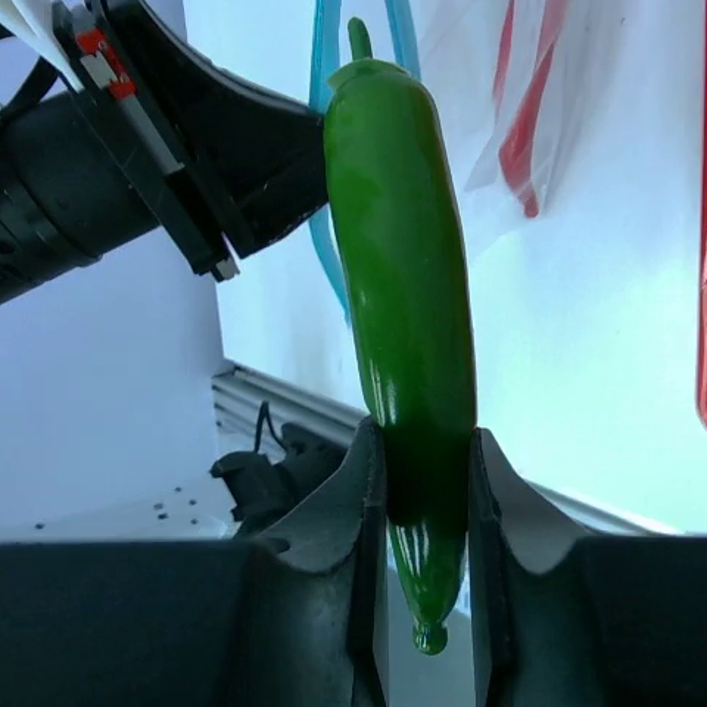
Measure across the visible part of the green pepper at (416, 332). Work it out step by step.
Real span: about 2.6 cm
Opposite edges: (355, 343), (470, 323)
Apparent span = sqrt((470 - 355)^2 + (343 - 323)^2) = 117 px
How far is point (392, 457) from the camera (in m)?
0.115
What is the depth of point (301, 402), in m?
0.706
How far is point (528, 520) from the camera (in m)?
0.083
